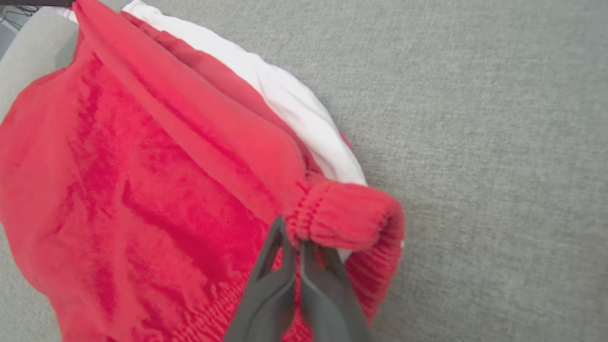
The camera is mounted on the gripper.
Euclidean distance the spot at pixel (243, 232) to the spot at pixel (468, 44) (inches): 5
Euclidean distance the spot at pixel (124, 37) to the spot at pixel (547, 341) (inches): 10
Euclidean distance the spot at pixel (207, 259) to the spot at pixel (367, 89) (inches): 4
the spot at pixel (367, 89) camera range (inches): 7
